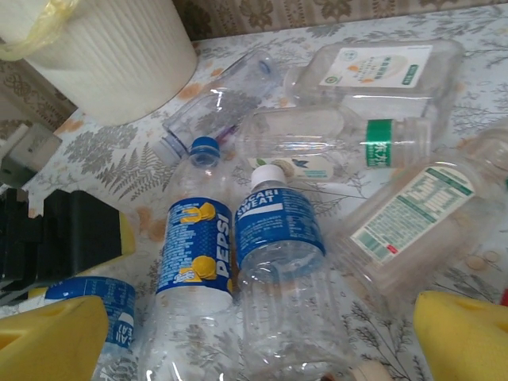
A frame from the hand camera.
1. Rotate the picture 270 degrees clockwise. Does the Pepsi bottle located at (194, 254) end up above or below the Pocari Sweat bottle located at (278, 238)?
below
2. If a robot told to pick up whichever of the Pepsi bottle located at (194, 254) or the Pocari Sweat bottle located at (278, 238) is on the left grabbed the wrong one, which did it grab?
the Pocari Sweat bottle
